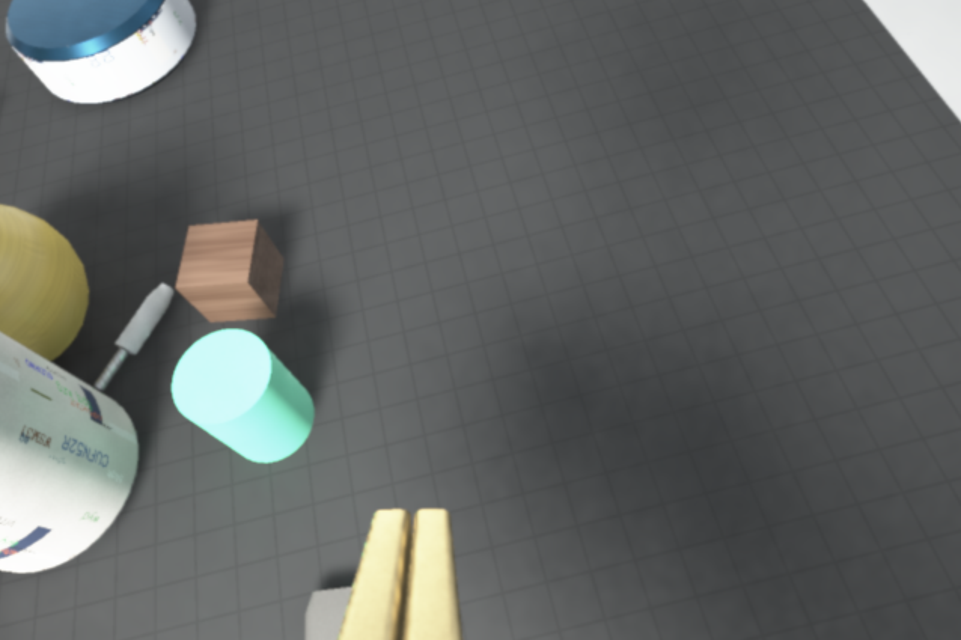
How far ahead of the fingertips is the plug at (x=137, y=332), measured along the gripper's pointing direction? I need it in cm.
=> That'd be 14.5 centimetres.
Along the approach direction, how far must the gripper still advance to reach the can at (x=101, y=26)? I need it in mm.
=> 256 millimetres from the fingertips.
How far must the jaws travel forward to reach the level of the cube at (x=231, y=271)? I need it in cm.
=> Still 14.0 centimetres.
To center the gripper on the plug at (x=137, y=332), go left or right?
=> It's left for the plug at (x=137, y=332).
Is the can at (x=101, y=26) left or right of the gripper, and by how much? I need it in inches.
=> That's 6.3 inches left.
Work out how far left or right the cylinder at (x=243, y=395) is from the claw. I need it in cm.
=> It comes to 5.9 centimetres left.
